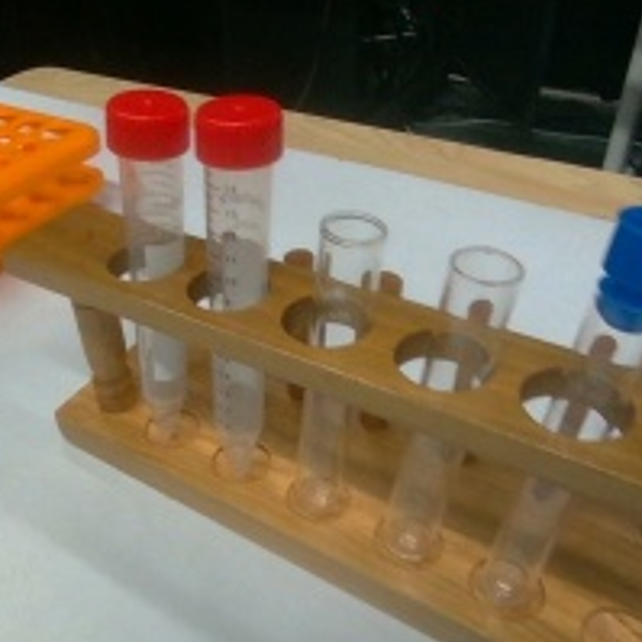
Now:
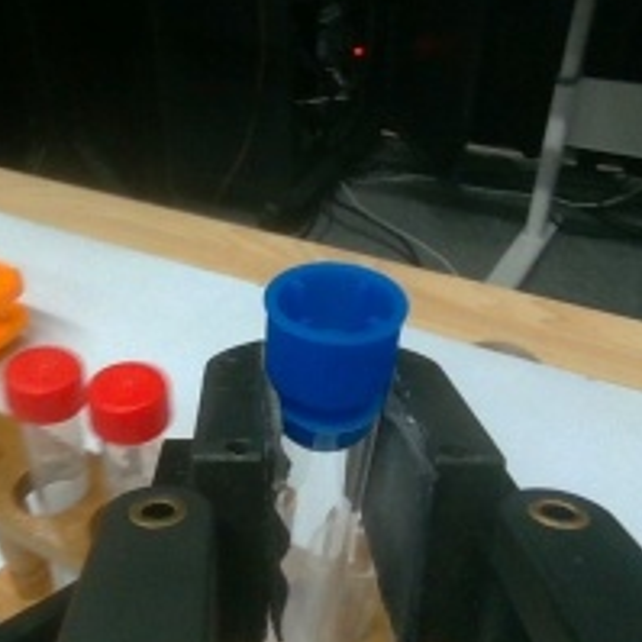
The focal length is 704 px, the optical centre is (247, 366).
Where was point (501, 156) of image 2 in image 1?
[578, 101]
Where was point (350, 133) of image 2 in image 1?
[417, 74]
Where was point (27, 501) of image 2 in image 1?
[122, 277]
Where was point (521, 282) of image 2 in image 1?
hidden
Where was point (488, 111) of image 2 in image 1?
[565, 51]
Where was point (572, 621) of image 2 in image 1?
on the gripper
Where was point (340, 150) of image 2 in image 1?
[406, 91]
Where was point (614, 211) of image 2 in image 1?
out of view
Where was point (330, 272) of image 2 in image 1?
moved
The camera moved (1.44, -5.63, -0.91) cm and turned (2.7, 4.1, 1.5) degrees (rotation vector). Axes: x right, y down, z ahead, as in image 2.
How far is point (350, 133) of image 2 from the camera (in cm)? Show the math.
Same point in image 1: (417, 74)
Lens distortion: small
With the camera's turn undone = (417, 74) rotated by (-2.7, -4.1, -1.5) degrees = (355, 112)
Shift in y = 112 - 133 = -21 px
Pixels from centre = 112 - 366 = -254 px
Depth = (focal length * move down - pixels from centre * move ahead) / shift = (704 * (-5.63) - (-254) * (-0.91)) / (-21) = (-3963.52 - 231.14) / (-21) = -4194.66 / (-21) = 199.7 cm
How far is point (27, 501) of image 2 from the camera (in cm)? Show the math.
Same point in image 1: (122, 277)
Lens distortion: small
With the camera's turn undone = (122, 277) rotated by (-2.7, -4.1, -1.5) degrees = (68, 313)
Shift in y = 313 - 501 = -188 px
Pixels from centre = 313 - 366 = -53 px
Depth = (focal length * move down - pixels from centre * move ahead) / shift = (704 * (-5.63) - (-53) * (-0.91)) / (-188) = (-3963.52 - 48.23) / (-188) = -4011.75 / (-188) = 21.3 cm
